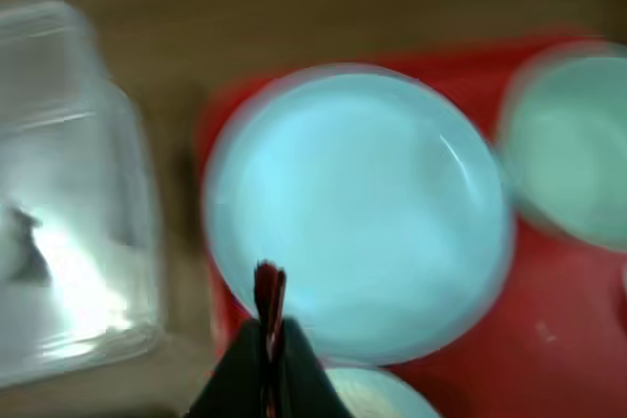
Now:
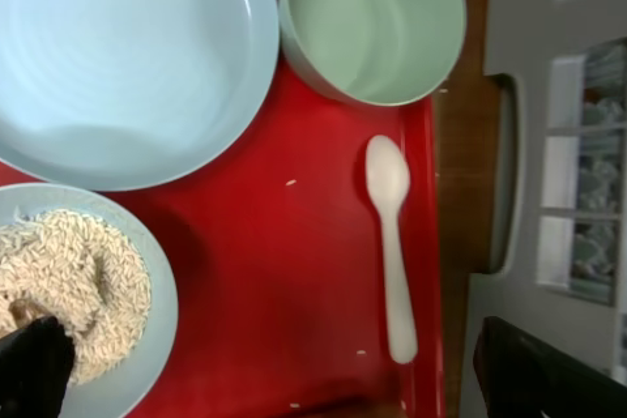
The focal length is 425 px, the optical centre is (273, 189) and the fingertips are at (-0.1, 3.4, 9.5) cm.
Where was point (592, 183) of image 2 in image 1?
out of view
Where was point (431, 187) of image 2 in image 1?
out of view
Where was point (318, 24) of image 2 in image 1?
[538, 171]
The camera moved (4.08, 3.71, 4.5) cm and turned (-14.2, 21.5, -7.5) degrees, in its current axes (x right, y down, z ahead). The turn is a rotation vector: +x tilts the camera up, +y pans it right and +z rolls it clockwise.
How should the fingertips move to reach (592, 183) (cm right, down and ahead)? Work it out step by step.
Match in image 1: out of view, so can't triangulate
Depth: about 25.4 cm
Right of the camera: about 19.3 cm
Down from the camera: about -0.4 cm
Offset = (right, down, depth) - fingertips = (19.3, -0.4, 25.4) - (-0.1, 3.4, 9.5) = (19.4, -3.8, 15.9) cm
Is that point where the fingertips would close? no
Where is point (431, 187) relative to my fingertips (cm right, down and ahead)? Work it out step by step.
Match in image 1: out of view, so can't triangulate
Depth: about 29.2 cm
Right of the camera = (x - centre x) * depth / focal length = (431 - 273) * 29.2 / 425 = 10.9 cm
Down from the camera = (y - centre y) * depth / focal length = (187 - 189) * 29.2 / 425 = -0.1 cm
Offset = (right, down, depth) - fingertips = (10.9, -0.1, 29.2) - (-0.1, 3.4, 9.5) = (11.0, -3.5, 19.7) cm
Is that point where the fingertips would close? no
